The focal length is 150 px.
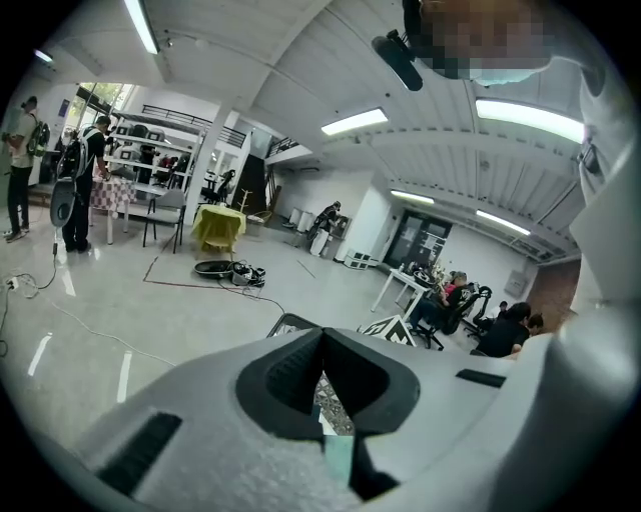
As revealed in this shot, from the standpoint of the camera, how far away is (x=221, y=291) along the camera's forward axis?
4.653ft

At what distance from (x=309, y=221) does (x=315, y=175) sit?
186.8 cm

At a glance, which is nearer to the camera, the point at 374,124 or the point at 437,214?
the point at 374,124

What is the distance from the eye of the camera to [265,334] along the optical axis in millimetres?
1181

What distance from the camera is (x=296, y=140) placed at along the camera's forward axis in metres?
3.131

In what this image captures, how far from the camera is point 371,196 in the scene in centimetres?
395.2

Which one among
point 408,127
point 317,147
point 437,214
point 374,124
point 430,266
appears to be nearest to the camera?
point 408,127

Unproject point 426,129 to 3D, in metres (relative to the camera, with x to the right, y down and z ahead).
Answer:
(1.521, -1.832, 1.558)

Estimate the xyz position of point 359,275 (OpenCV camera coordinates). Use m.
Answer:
(0.995, 0.552, 3.936)

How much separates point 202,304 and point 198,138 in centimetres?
268.5

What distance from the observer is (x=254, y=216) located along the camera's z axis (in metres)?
3.331

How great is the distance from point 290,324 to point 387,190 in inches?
188.95

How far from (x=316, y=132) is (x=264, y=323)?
152.45 inches

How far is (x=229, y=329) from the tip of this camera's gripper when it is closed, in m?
1.339

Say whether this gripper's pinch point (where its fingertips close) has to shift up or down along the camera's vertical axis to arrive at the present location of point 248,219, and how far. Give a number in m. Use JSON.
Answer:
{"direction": "up", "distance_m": 0.871}

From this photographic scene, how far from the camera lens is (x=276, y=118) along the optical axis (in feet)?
8.615

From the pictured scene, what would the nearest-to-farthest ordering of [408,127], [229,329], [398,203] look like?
[229,329] < [408,127] < [398,203]

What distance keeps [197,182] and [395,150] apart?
13.150 feet

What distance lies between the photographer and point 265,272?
2.199 m

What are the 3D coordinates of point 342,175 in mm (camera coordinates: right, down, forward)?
(643, -2511, 4433)

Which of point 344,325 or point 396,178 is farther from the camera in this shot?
point 396,178

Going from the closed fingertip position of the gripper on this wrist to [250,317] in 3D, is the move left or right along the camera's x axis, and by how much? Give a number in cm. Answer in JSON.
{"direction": "left", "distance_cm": 67.0}

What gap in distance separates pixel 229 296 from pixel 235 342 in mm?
575

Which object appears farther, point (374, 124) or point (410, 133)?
point (374, 124)

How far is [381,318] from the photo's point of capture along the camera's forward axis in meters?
2.205

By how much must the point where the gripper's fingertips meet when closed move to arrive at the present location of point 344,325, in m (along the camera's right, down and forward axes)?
(0.262, 0.803, 1.609)

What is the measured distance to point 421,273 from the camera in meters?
2.013
